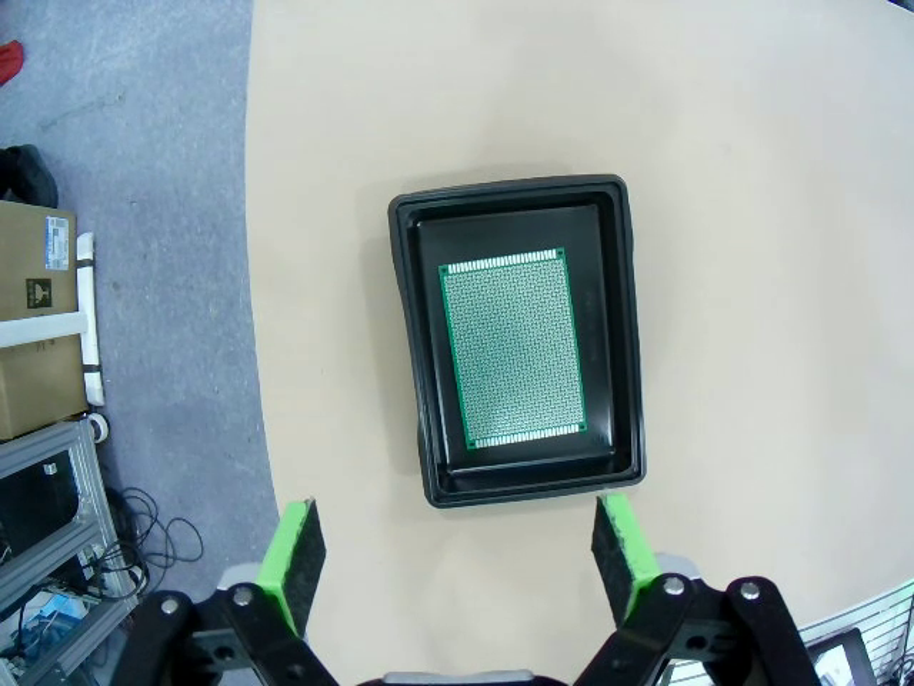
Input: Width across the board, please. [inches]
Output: 3.1 inches
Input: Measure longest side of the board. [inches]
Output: 4.7 inches
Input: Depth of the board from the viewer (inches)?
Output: 12.7 inches
